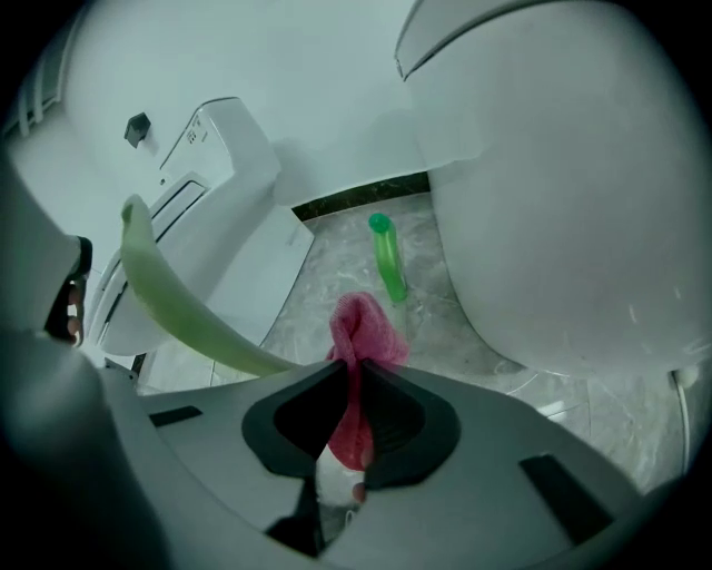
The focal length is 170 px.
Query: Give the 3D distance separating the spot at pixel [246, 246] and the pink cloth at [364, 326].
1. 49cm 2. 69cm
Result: 1
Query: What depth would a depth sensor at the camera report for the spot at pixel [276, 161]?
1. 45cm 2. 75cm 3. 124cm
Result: 1
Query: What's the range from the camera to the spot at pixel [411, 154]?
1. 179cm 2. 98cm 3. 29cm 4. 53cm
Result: 4
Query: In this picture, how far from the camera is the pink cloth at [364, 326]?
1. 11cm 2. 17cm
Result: 1
